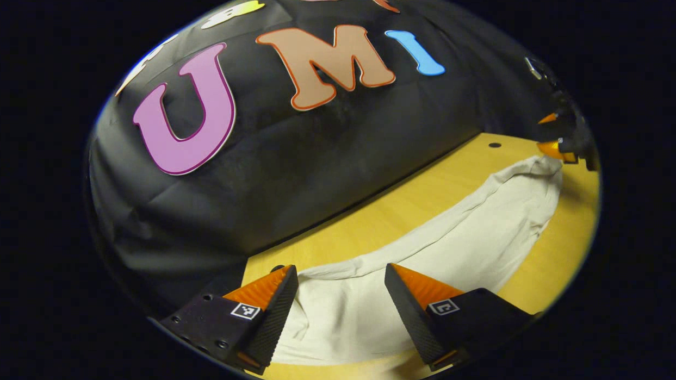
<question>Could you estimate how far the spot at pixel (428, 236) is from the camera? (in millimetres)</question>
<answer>271 mm</answer>
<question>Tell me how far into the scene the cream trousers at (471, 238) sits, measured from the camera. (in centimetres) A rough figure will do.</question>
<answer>22 cm</answer>
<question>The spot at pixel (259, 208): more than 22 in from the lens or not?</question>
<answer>No</answer>
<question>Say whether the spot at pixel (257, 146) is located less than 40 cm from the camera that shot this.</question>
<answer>Yes</answer>
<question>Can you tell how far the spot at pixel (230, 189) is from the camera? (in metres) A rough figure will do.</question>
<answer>0.34 m</answer>
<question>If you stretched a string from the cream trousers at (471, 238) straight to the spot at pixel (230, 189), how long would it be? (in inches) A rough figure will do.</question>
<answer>19 in</answer>
